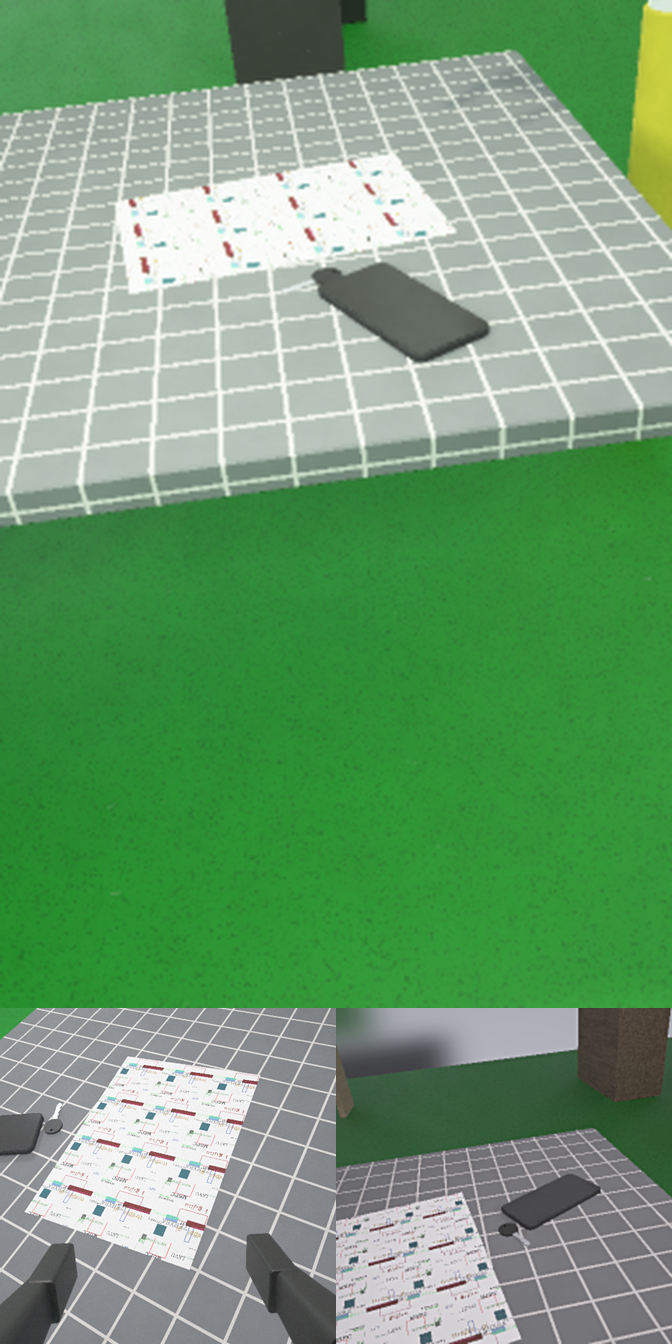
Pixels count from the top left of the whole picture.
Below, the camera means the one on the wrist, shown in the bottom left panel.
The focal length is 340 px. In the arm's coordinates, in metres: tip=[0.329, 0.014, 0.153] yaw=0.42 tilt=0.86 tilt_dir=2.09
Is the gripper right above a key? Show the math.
Key: at (54, 1122)
Going straight down, the gripper lands at: (188, 1333)
Gap right in the picture ≈ -0.164 m
Gap up in the picture ≈ 0.288 m
Picture right, in the arm's axes = (cos(yaw), sin(yaw)) = (cos(0.42), sin(0.42)) = (0.913, 0.408)
Picture up, in the arm's axes = (-sin(yaw), cos(yaw)) = (-0.408, 0.913)
Move = gap right × picture right + gap up × picture up = -0.164 × (0.913, 0.408) + 0.288 × (-0.408, 0.913) = (-0.267, 0.196) m
New position = tip + move = (0.329, 0.014) + (-0.267, 0.196) = (0.062, 0.210) m
Distance to move = √((-0.267)² + 0.196²) = 0.331 m
Lined up (within 0.02 m)? 0.331 ≥ 0.02, so no
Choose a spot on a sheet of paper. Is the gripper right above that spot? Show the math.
Sheet of paper: at (149, 1158)
Going straight down, the gripper lands at: (188, 1333)
Gap right in the picture ≈ -0.030 m
Gap up in the picture ≈ 0.205 m
Picture right, in the arm's axes = (cos(yaw), sin(yaw)) = (cos(0.42), sin(0.42)) = (0.913, 0.408)
Picture up, in the arm's axes = (-sin(yaw), cos(yaw)) = (-0.408, 0.913)
Move = gap right × picture right + gap up × picture up = -0.030 × (0.913, 0.408) + 0.205 × (-0.408, 0.913) = (-0.111, 0.175) m
New position = tip + move = (0.329, 0.014) + (-0.111, 0.175) = (0.218, 0.189) m
Distance to move = √((-0.111)² + 0.175²) = 0.207 m
Lined up (within 0.02 m)? 0.207 ≥ 0.02, so no
